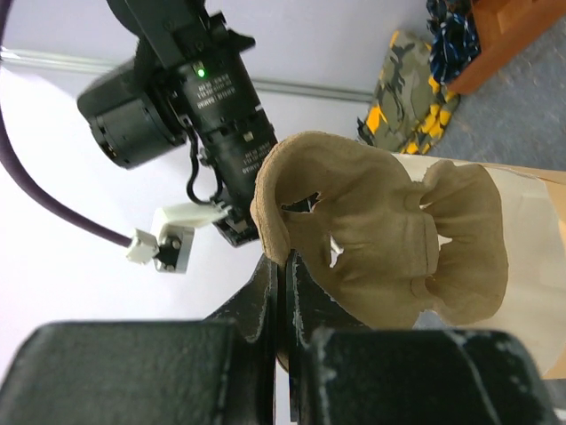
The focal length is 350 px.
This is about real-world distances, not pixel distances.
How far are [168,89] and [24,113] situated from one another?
74.9 centimetres

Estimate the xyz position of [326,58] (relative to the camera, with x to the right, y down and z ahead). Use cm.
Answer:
(11.0, -39.0, 87.8)

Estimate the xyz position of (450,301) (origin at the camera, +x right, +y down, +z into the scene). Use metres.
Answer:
(0.092, 0.049, 0.189)

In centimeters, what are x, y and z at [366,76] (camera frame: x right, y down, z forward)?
(22.7, -37.1, 94.2)

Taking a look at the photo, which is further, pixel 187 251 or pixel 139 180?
pixel 139 180

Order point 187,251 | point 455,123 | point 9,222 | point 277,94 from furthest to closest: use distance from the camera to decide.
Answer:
point 277,94
point 9,222
point 455,123
point 187,251

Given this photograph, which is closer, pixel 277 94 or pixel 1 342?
pixel 1 342

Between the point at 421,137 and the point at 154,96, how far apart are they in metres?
0.613

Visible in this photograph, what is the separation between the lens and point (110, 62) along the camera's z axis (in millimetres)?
853

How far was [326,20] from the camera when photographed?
768 millimetres

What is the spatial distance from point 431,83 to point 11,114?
90.7 centimetres

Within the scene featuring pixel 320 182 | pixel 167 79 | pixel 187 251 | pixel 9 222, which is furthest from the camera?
pixel 9 222

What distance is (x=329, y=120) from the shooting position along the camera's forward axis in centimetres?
98.0

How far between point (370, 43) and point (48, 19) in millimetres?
716

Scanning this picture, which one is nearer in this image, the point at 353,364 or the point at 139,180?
the point at 353,364

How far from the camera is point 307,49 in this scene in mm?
847

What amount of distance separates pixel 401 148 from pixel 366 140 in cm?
13.8

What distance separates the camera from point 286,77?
93.9 cm

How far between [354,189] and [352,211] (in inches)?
0.44

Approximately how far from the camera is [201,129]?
26.2 centimetres

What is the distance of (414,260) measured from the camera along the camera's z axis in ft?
0.587

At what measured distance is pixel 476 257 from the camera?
193mm

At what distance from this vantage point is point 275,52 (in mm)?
856
